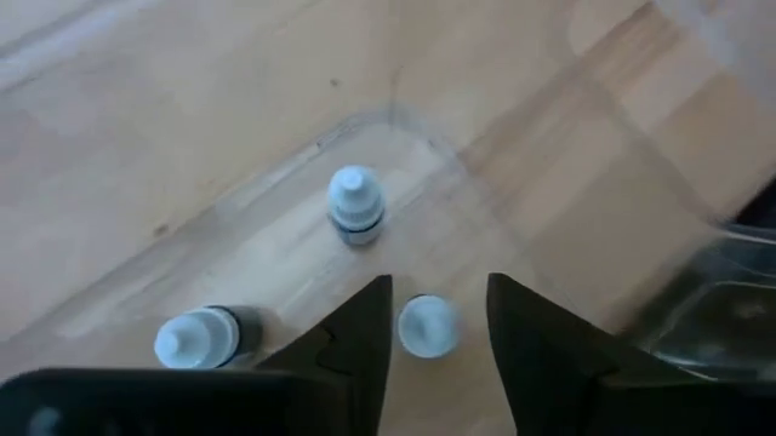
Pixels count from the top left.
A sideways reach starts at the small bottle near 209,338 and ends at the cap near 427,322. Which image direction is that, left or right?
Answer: right
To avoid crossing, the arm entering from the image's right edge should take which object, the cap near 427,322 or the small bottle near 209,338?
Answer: the cap
